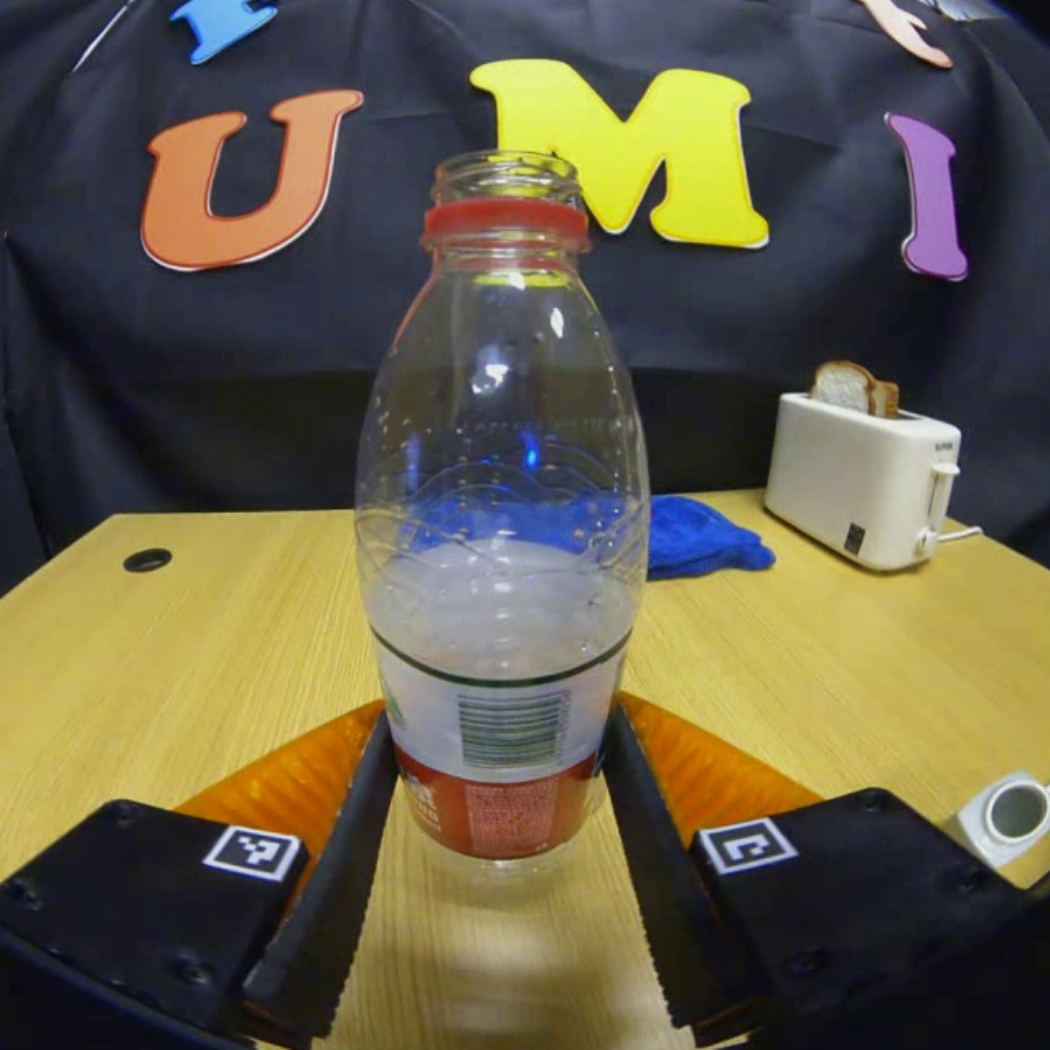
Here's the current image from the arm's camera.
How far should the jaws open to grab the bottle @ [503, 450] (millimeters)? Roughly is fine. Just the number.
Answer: 56
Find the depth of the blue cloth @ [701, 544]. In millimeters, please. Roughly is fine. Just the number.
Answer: 413
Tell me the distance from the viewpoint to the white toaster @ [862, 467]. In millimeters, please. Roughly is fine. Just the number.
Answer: 379
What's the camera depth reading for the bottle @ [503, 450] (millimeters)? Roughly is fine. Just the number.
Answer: 86
